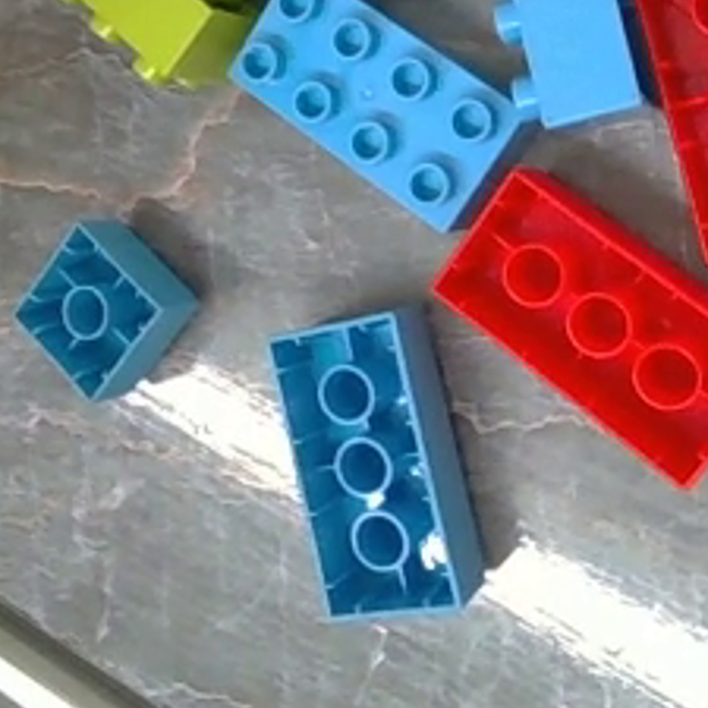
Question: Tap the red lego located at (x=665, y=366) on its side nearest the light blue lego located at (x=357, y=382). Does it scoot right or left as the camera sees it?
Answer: right

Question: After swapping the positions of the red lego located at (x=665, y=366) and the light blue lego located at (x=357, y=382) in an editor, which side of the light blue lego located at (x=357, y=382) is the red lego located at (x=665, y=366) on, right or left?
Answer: left

